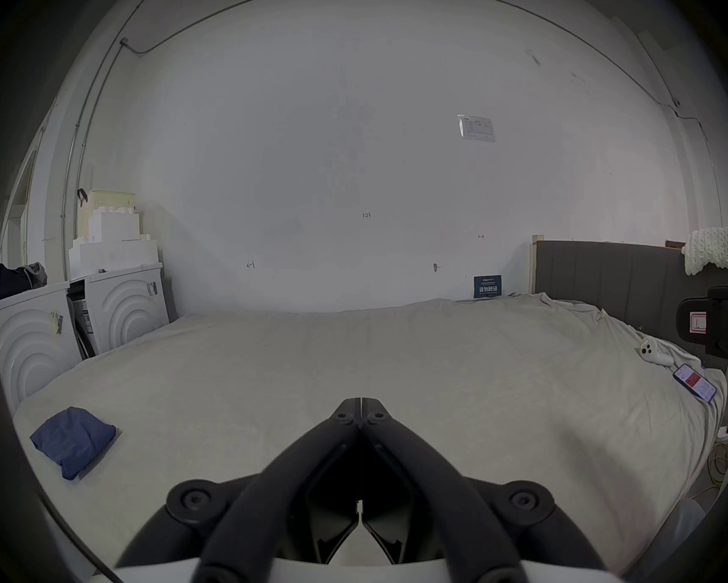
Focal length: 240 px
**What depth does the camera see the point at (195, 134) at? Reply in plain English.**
The camera is separated from the point at (195, 134) by 1036 mm.

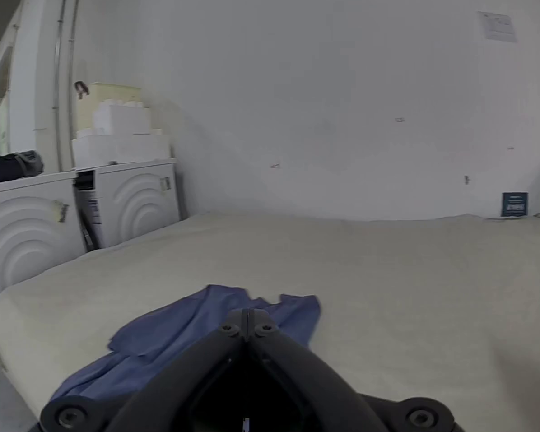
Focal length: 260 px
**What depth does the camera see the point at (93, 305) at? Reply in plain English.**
The camera is separated from the point at (93, 305) by 489 mm.

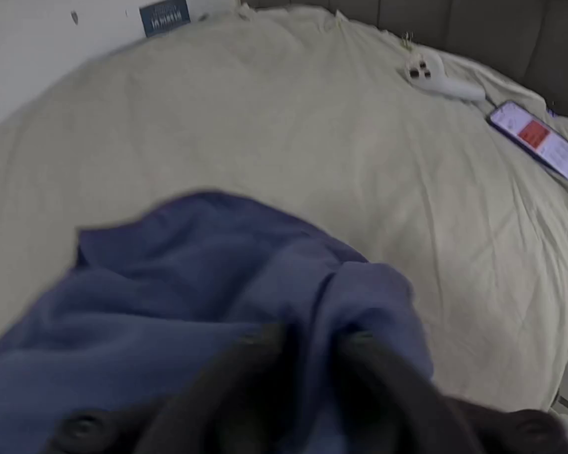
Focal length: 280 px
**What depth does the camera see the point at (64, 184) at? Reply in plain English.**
The camera is separated from the point at (64, 184) by 288 mm.

